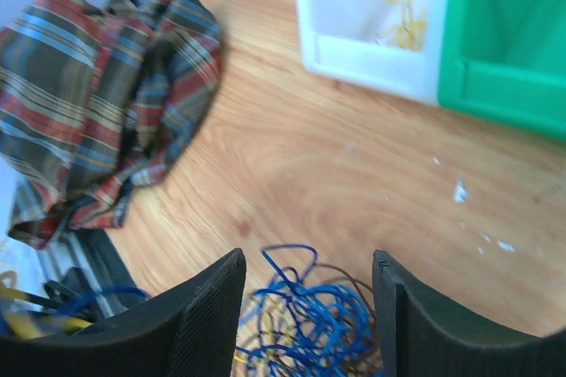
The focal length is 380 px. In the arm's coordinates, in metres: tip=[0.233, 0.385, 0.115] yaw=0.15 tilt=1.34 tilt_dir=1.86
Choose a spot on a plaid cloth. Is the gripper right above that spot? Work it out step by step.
Plaid cloth: at (91, 79)
Spot straight below the gripper: (400, 305)
Error right in the image ~ -0.257 m
Error up in the image ~ 0.223 m
Image right, in the arm's axes = (cos(yaw), sin(yaw)) = (cos(0.15), sin(0.15)) = (0.989, 0.149)
Image up, in the arm's axes = (-sin(yaw), cos(yaw)) = (-0.149, 0.989)
Move = error right * image right + error up * image up = -0.257 * (0.989, 0.149) + 0.223 * (-0.149, 0.989) = (-0.287, 0.182) m
New position = tip + move = (0.233, 0.385) + (-0.287, 0.182) = (-0.054, 0.567) m
Distance to move = sqrt((-0.287)**2 + 0.182**2) = 0.340 m
Lined up (within 0.02 m)? 0.340 >= 0.02, so no
